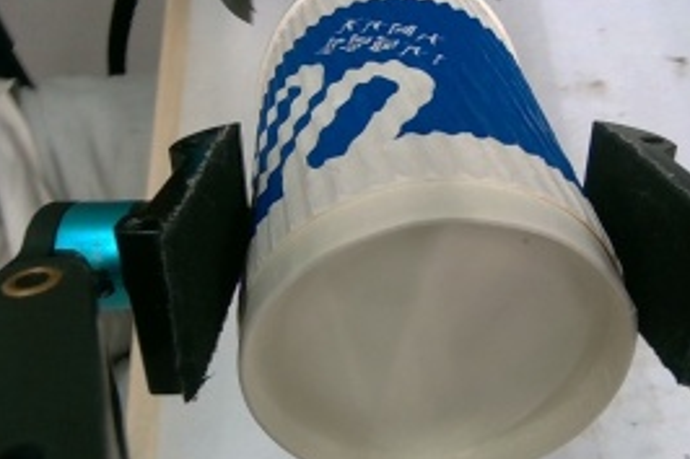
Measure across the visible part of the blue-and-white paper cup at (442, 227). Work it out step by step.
True span ≈ 4.8 cm
Edges: (256, 212), (605, 241)
Span in the image = √((605 - 256)² + (241 - 212)²) = 350 px
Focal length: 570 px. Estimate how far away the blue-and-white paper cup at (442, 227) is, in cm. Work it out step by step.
Depth = focal length · true span / span in the image = 570 · 4.8 / 350 = 7.8 cm
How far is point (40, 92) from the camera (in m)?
0.380
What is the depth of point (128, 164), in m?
0.358
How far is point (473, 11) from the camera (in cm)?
11.2
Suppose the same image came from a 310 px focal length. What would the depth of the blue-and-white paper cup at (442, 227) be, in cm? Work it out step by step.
Depth = focal length · true span / span in the image = 310 · 4.8 / 350 = 4.3 cm
